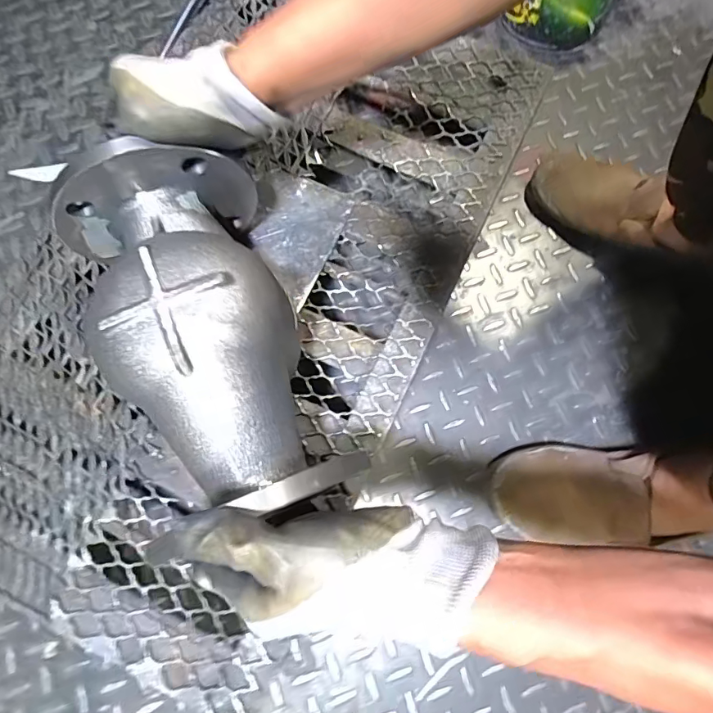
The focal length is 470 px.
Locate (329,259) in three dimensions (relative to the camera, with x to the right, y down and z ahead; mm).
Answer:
(-26, -100, 476)

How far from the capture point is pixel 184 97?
1.013 feet

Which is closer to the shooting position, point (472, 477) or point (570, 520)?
point (570, 520)

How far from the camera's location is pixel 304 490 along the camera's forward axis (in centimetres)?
27.7

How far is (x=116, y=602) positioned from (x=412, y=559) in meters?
0.30

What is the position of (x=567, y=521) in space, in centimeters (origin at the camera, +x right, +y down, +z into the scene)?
(20.9, 16.3, 45.0)

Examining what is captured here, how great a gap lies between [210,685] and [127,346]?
11.15 inches

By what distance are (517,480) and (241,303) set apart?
32.8 centimetres

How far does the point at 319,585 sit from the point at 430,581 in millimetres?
54

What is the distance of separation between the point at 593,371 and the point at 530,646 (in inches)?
14.79

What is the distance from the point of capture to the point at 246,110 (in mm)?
315

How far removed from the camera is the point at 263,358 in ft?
1.08

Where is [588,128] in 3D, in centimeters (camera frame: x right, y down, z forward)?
(30.7, -30.2, 58.5)

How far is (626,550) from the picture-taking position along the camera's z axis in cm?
25.1

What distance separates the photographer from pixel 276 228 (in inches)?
19.03

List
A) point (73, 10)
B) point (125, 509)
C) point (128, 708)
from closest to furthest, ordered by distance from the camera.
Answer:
point (125, 509), point (128, 708), point (73, 10)

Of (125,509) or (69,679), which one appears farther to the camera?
(69,679)

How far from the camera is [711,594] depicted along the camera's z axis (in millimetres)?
225

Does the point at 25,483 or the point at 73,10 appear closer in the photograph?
the point at 25,483

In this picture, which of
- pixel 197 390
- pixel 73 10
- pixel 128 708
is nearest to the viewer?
pixel 197 390

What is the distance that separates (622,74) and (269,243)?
21.93 inches

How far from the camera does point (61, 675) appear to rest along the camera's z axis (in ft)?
1.62

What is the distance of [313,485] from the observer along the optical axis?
0.28m
